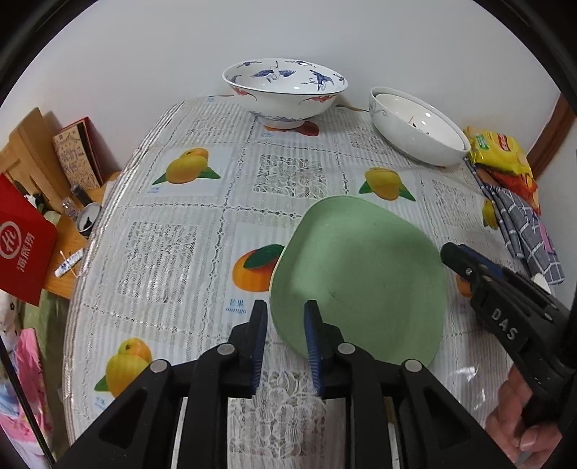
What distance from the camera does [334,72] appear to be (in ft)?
0.868

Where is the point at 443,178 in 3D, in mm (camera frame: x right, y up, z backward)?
(258, 118, -281)

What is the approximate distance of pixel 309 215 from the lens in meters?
0.178

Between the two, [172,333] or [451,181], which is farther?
[451,181]

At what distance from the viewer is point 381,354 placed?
14.4 centimetres

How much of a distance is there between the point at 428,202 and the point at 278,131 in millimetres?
236

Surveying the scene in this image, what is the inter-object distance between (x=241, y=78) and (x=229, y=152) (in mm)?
148

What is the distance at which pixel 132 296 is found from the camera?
0.168 metres

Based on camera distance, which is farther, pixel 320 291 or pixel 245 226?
pixel 245 226

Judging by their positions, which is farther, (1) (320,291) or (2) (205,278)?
(2) (205,278)

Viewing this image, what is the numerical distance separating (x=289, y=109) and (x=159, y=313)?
0.867ft

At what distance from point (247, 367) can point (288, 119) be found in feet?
0.932

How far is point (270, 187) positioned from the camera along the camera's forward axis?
9.22 inches

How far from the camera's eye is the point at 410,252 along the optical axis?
0.174 metres

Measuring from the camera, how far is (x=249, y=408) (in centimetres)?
13.8

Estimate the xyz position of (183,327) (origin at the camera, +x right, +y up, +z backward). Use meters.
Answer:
(-0.084, -0.063, -0.162)

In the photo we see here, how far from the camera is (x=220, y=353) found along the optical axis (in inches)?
2.90
